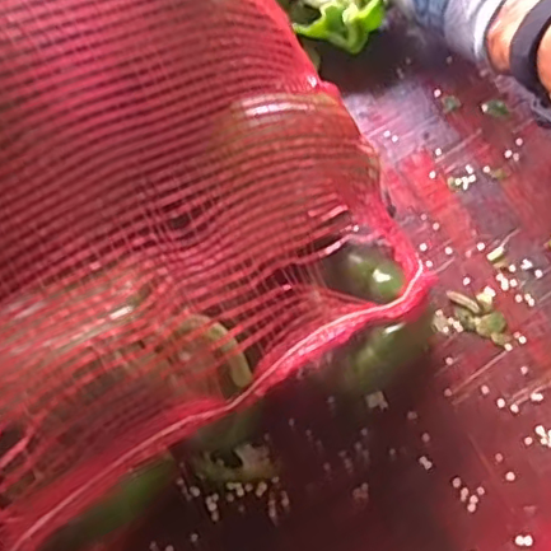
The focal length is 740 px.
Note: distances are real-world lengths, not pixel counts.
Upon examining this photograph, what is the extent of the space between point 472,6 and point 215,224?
24.6 centimetres

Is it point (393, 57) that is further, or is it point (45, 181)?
point (393, 57)

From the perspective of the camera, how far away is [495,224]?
1.566ft

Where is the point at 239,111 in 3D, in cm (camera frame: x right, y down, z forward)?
(-1.6, -7.8, 35.1)

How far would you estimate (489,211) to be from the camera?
48.3 cm

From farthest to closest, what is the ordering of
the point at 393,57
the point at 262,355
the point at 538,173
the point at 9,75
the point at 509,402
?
the point at 393,57
the point at 538,173
the point at 509,402
the point at 262,355
the point at 9,75

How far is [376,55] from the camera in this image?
56.2 centimetres

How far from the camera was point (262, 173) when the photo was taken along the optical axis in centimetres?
35.7

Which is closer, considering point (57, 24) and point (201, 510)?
point (57, 24)

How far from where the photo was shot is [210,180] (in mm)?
343

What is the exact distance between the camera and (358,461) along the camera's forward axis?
1.419 feet

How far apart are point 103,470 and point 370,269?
15.8 centimetres

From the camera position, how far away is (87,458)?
0.321 meters

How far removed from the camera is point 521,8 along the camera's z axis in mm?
424

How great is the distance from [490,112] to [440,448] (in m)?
0.243

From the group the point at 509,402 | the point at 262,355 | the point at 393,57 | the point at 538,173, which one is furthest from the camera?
the point at 393,57

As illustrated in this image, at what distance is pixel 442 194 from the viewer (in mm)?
495

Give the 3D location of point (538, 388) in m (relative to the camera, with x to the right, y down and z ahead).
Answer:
(0.155, 0.066, 0.427)

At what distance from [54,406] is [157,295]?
0.056 metres

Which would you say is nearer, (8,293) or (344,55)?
(8,293)

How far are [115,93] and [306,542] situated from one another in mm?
257

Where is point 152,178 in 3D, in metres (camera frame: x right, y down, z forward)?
(-0.052, -0.043, 0.330)

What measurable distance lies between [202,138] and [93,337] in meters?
0.099
